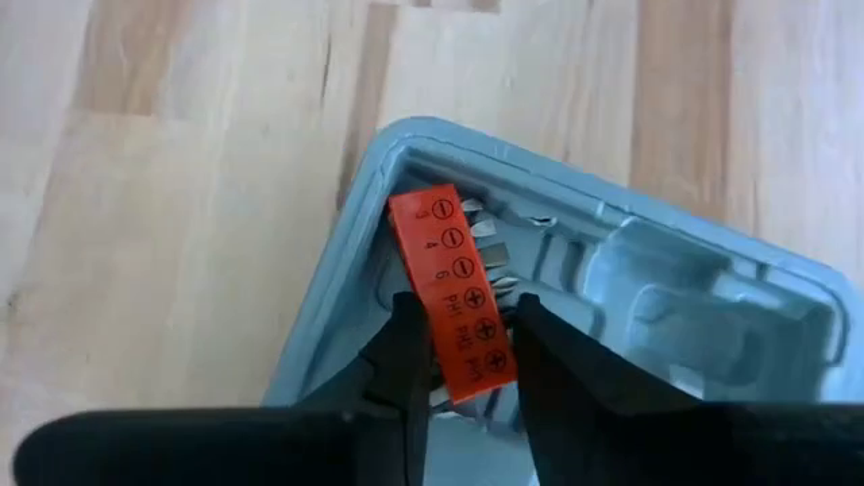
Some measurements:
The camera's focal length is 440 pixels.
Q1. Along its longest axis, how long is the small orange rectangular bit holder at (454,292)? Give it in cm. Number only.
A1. 4.8

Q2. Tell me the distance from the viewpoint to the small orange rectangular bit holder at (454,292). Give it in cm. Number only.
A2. 9.9

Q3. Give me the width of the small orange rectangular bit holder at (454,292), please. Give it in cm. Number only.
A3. 1.6

